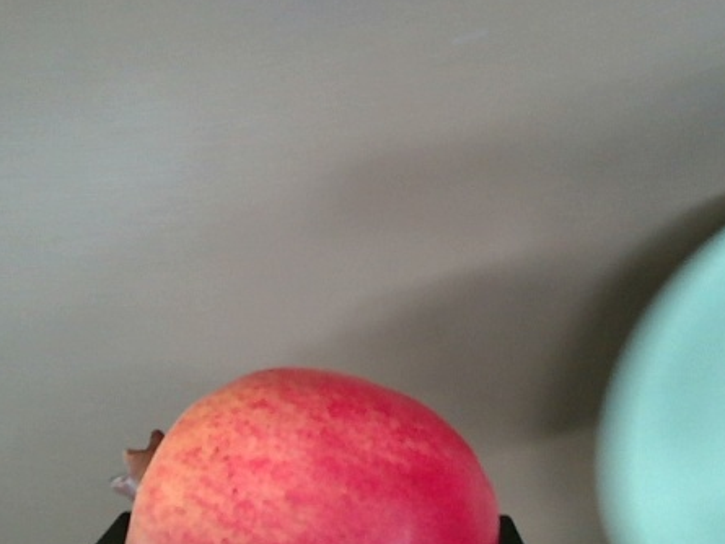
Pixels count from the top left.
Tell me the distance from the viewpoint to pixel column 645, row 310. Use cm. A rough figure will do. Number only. 26
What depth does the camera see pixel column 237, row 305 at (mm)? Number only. 265
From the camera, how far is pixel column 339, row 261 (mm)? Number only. 260
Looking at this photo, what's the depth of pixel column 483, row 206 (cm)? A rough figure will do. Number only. 25
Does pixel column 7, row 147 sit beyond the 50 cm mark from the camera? no
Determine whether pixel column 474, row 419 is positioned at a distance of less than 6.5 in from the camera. no
